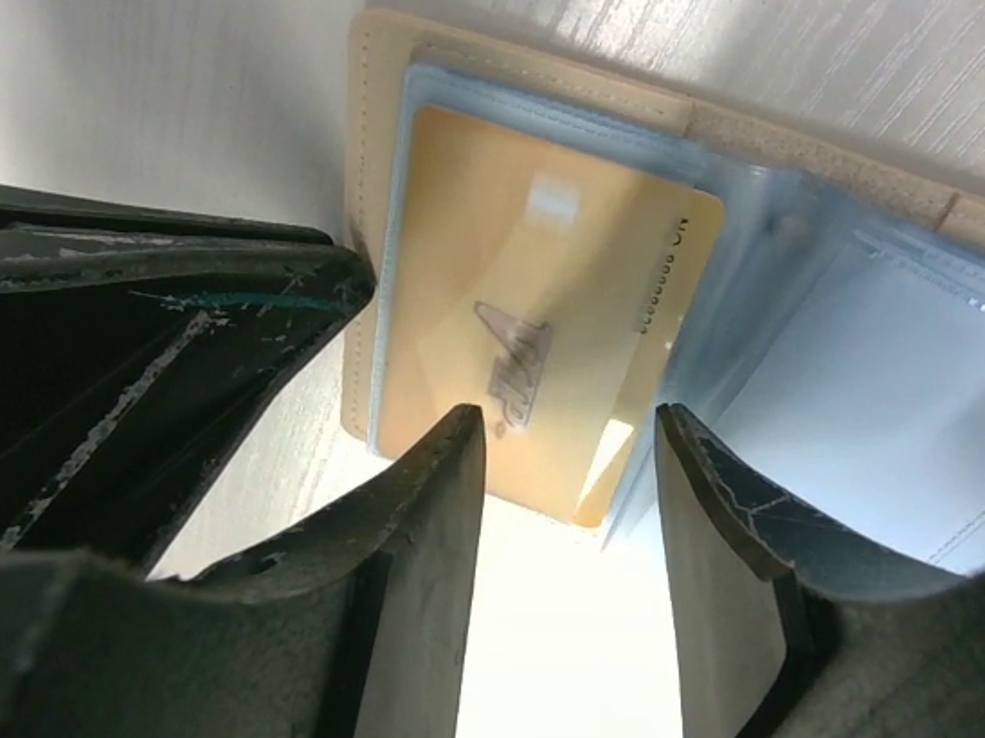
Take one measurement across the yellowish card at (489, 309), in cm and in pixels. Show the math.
Real size ≈ 5.5 cm
Edges: (389, 277), (663, 365)
Size in pixels = √((663 - 389)² + (365 - 277)²) = 288 px
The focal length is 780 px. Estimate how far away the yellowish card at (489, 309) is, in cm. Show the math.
Depth = focal length · real size / size in pixels = 780 · 5.5 / 288 = 14.9 cm
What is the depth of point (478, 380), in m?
0.157
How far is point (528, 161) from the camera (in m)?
0.130
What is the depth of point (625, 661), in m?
0.208
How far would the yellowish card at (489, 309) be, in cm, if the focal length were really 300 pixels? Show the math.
Depth = focal length · real size / size in pixels = 300 · 5.5 / 288 = 5.7 cm
